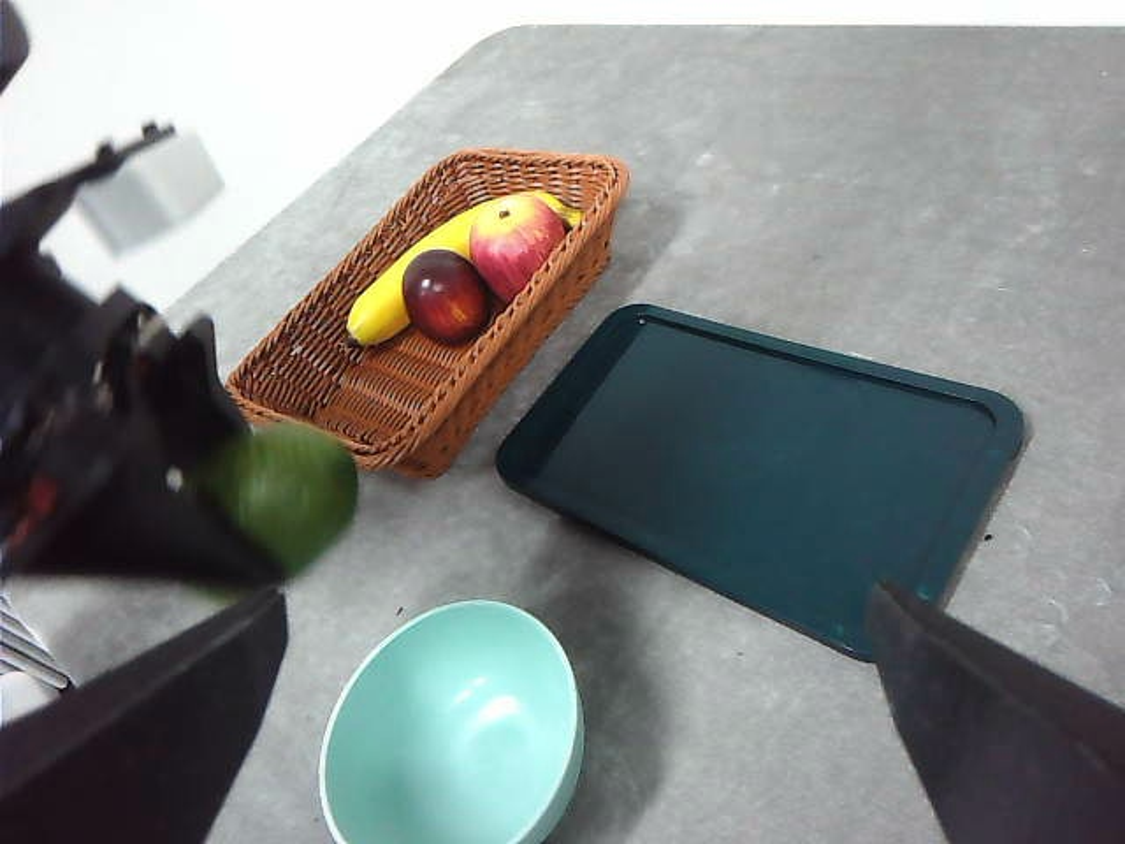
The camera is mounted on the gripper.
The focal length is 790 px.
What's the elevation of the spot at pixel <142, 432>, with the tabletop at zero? Its height is 23.1 cm.
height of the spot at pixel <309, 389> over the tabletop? Its height is 2.3 cm.
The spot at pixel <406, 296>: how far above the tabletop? Its height is 5.9 cm.
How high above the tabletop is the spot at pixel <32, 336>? It's 26.2 cm up.
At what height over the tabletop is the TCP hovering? I'd estimate 25.6 cm.
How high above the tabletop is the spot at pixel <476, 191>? It's 3.5 cm up.
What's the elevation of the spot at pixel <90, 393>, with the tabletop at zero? It's 24.7 cm up.
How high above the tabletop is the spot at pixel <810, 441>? Its height is 0.0 cm.
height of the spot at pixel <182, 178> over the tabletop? Its height is 26.6 cm.
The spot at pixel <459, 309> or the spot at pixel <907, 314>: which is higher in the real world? The spot at pixel <459, 309> is higher.
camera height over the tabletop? It's 36.3 cm up.
